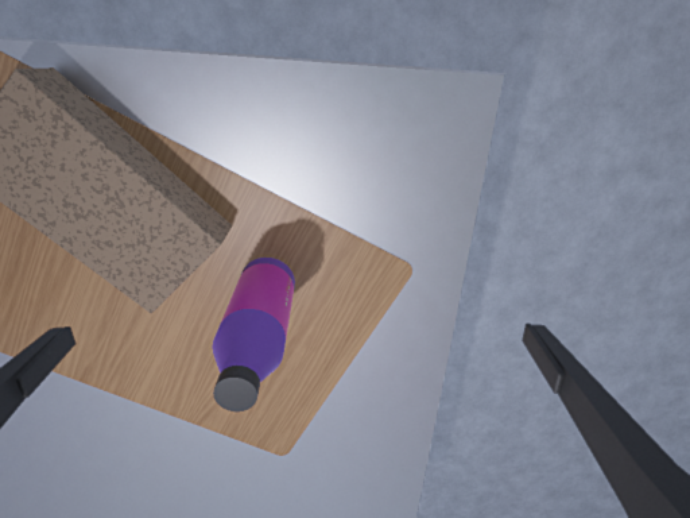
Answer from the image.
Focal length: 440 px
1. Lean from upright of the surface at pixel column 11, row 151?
90°
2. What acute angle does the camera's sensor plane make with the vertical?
66°
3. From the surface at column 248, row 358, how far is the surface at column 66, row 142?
22.0 centimetres
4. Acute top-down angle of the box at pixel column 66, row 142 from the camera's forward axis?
40°
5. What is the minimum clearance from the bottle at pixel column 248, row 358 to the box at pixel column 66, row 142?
3.7 centimetres
